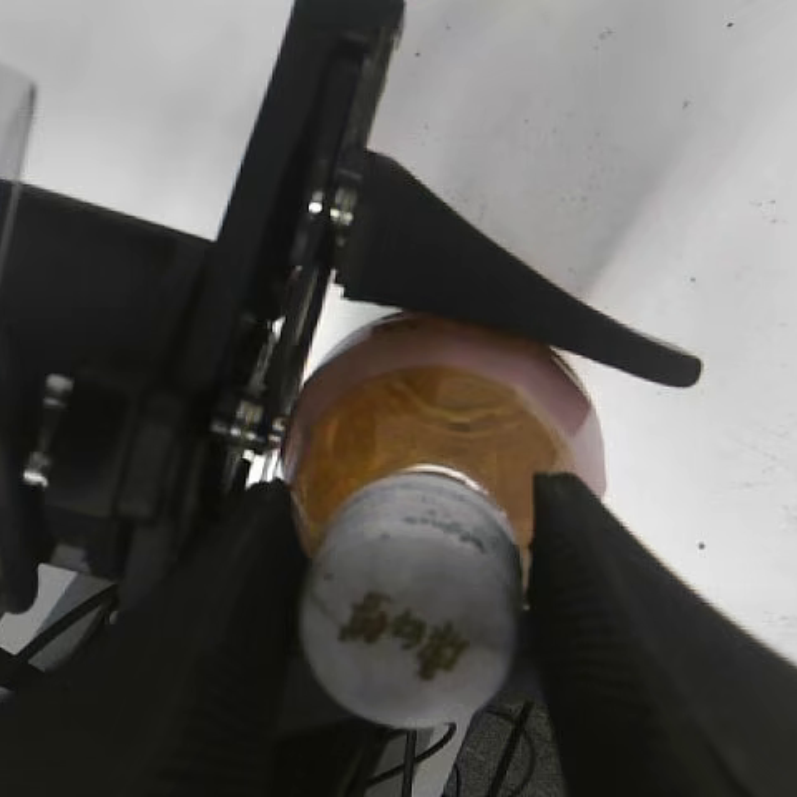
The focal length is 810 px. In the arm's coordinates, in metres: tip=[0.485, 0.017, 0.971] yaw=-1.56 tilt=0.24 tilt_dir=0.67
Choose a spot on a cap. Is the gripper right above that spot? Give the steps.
Cap: at (412, 620)
Going straight down, the gripper lands at: (412, 539)
Offset right in the image ≈ 0.002 m
Offset up in the image ≈ -0.002 m
Image right, in the arm's axes = (cos(yaw), sin(yaw)) = (cos(-1.56), sin(-1.56)) = (0.011, -1.000)
Image up, in the arm's axes = (-sin(yaw), cos(yaw)) = (1.000, 0.011)
Move = offset right × image right + offset up × image up = 0.002 × (0.011, -1.000) + (-0.002) × (1.000, 0.011) = (-0.002, -0.002) m
New position = tip + move = (0.485, 0.017) + (-0.002, -0.002) = (0.483, 0.015) m
Distance to move = √((-0.002)² + (-0.002)²) = 0.003 m
Lined up (within 0.02 m)? 0.003 < 0.02, so yes
